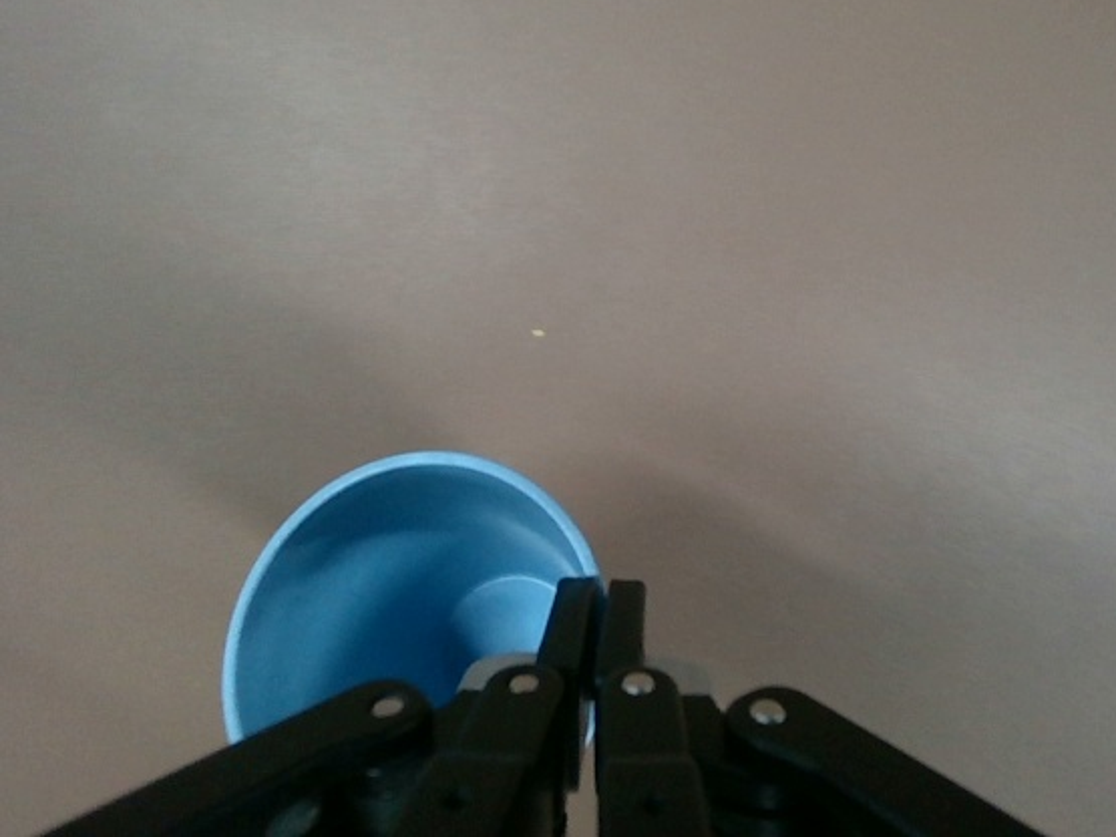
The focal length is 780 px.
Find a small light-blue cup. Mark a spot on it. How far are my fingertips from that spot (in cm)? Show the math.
Where the fingertips would meet: pixel (600, 657), depth ≈ 16.4 cm
Small light-blue cup: pixel (417, 570), depth ≈ 20.4 cm
Forward = object depth - fingertip depth = 20.4 - 16.4 = 4.0 cm
Right of the fingertips ≈ -5.1 cm
Down from the fingertips ≈ -0.8 cm
Straight-line distance = √(forward² + right² + down²) = √(4.0² + (-5.1)² + (-0.8)²) = 6.5 cm
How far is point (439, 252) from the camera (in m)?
0.304
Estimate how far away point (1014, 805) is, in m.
0.332
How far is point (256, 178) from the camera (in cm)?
29.9
